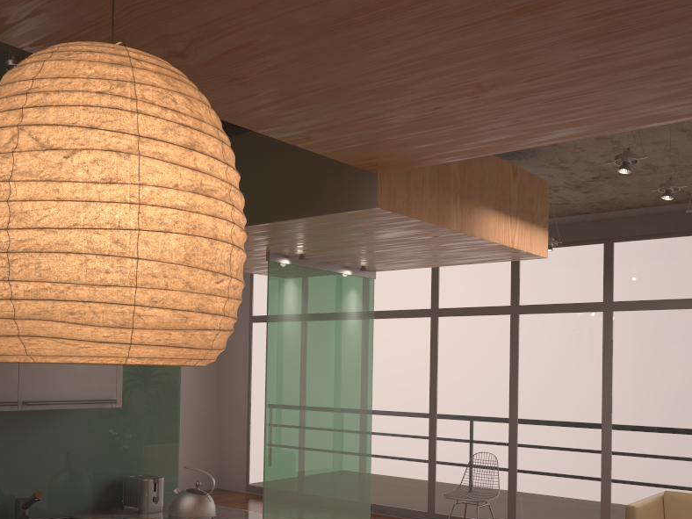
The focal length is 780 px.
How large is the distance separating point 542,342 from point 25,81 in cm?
761

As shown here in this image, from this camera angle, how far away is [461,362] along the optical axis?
28.6ft

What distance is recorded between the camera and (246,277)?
436 inches

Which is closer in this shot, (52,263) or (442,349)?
(52,263)

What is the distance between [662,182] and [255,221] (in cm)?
379

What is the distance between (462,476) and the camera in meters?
8.51

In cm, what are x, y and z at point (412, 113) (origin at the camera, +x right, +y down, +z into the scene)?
(27, -58, 321)

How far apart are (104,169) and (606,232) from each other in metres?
7.45

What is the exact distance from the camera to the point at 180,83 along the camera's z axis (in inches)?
43.6

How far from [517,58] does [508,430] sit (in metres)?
6.24

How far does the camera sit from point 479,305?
8.67m

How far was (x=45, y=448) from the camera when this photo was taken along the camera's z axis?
421cm

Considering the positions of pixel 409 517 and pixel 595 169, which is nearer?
pixel 595 169

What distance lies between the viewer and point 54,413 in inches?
168

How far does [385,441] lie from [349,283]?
3398 mm

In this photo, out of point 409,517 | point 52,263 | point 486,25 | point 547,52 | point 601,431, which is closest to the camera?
point 52,263

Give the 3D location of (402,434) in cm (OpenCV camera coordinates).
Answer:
(68, 208, 908)

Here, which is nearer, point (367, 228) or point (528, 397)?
point (367, 228)

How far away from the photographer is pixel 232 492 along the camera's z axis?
10628 mm

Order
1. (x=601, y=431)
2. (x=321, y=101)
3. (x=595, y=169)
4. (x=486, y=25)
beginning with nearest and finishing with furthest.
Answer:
(x=486, y=25) < (x=321, y=101) < (x=595, y=169) < (x=601, y=431)

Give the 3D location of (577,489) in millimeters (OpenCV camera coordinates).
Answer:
(2362, 2336, 7679)

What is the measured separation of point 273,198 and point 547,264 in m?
4.42

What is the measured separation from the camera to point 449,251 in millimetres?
5588
